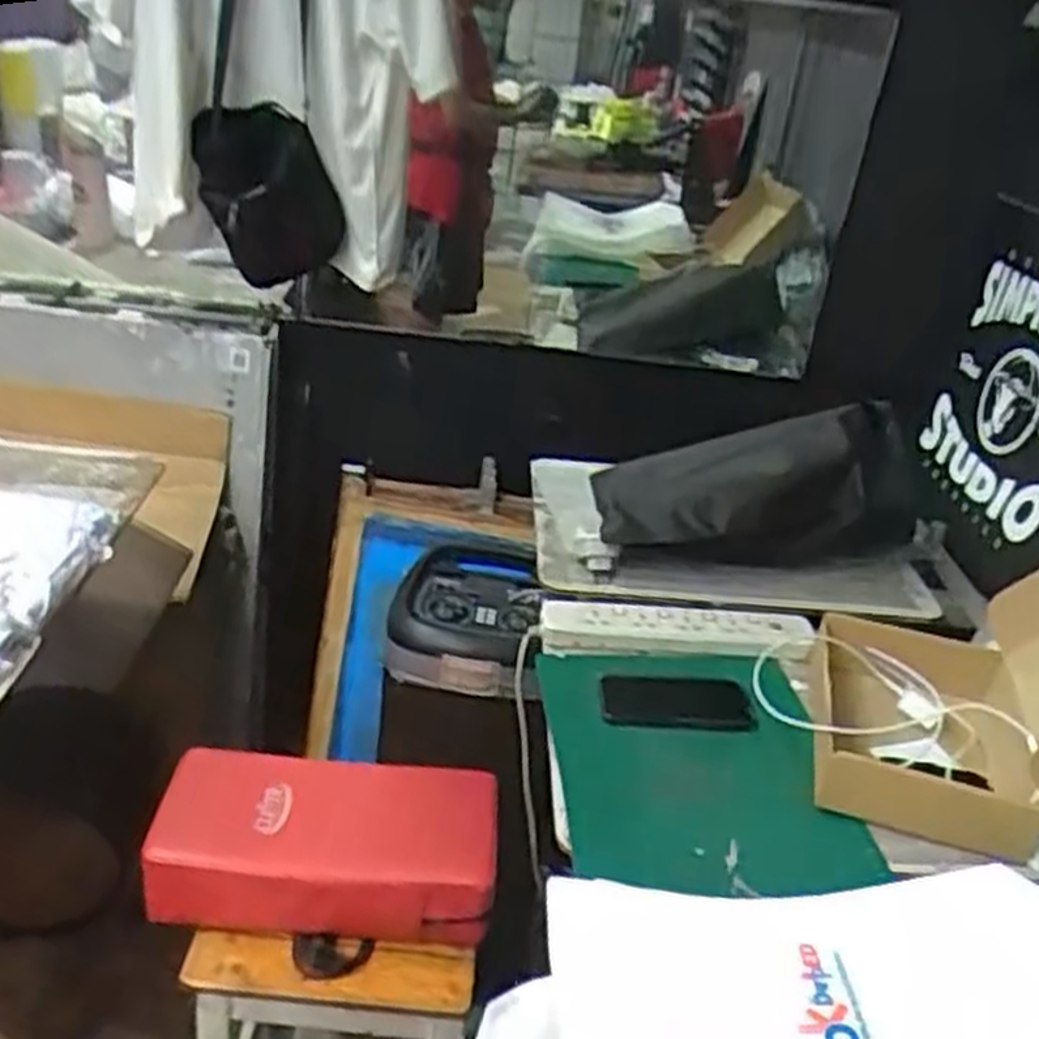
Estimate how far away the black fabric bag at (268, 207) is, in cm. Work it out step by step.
Opposite edges: (220, 106), (298, 278)
True size ≈ 30.4 cm
Apparent size = √((298 − 220)² + (278 − 106)²) = 189 px
Focal length ≈ 1020 px
Distance = focal length × true size / apparent size = 1020 × 30.4 / 189 = 164.1 cm
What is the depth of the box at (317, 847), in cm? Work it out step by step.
Opposite edges: (143, 840), (496, 869)
True size ≈ 43.3 cm
Apparent size = √((496 − 143)² + (869 − 840)²) = 354 px
Distance = focal length × true size / apparent size = 1020 × 43.3 / 354 = 124.8 cm
